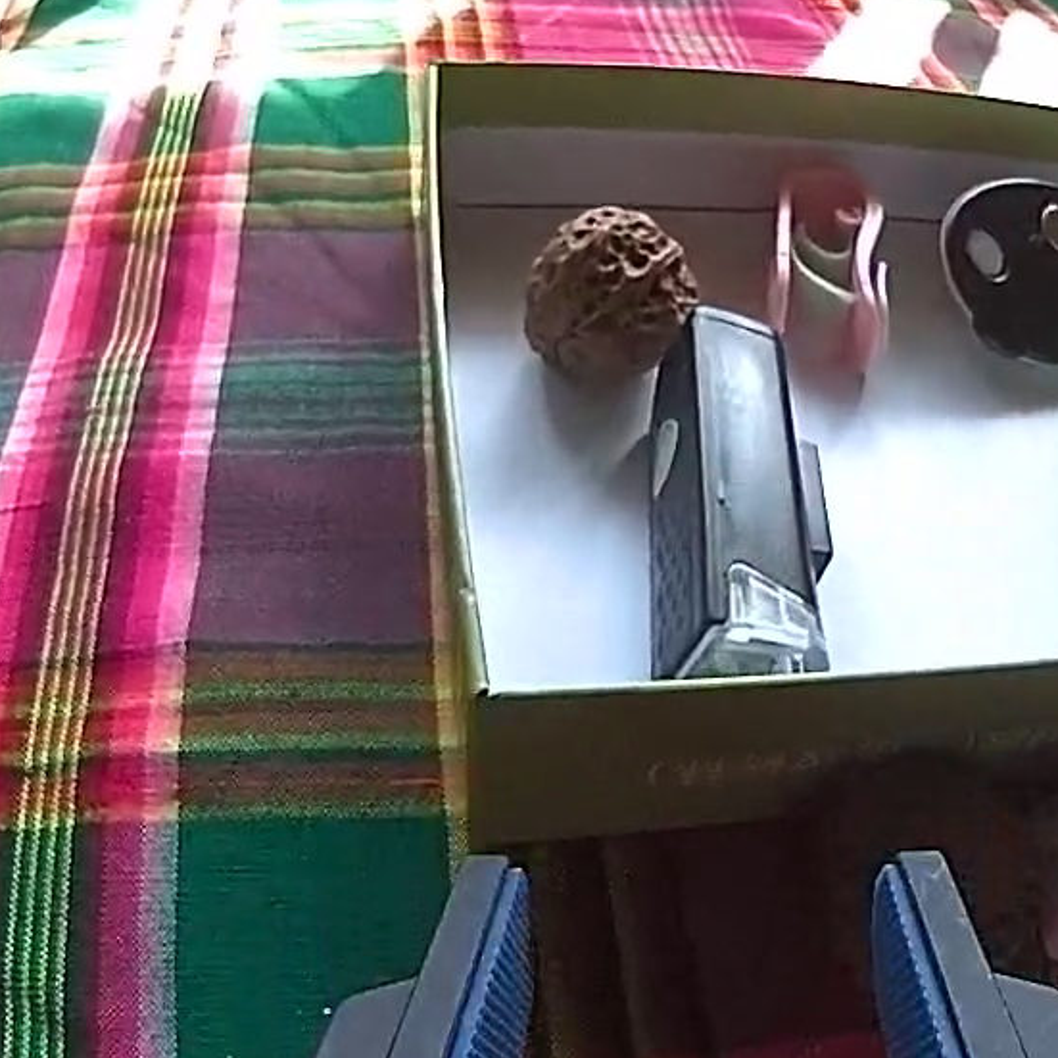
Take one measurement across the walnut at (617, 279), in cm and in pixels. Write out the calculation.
Actual size ≈ 3.2 cm
Endpoints: (554, 372), (657, 221)
Size in pixels = √((657 − 554)² + (372 − 221)²) = 183 px
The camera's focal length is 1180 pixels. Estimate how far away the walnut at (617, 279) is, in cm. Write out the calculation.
Depth = focal length × actual size / size in pixels = 1180 × 3.2 / 183 = 20.6 cm
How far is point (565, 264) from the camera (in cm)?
18.7
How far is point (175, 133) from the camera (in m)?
0.24
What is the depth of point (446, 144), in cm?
22.2
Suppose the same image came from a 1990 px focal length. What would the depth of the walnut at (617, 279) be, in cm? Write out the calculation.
Depth = focal length × actual size / size in pixels = 1990 × 3.2 / 183 = 34.8 cm
